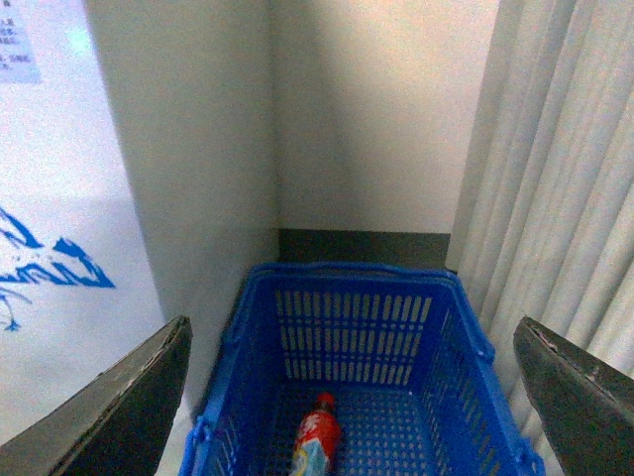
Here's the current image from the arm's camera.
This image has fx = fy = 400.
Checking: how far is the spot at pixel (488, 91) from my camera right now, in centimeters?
68.1 centimeters.
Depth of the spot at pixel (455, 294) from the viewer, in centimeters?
55.7 centimeters.
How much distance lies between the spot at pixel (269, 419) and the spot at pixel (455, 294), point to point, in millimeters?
375 millimeters.
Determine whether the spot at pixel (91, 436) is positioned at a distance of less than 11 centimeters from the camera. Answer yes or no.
Yes.
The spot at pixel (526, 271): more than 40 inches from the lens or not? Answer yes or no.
No.
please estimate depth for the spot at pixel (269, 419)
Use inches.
26.3 inches.
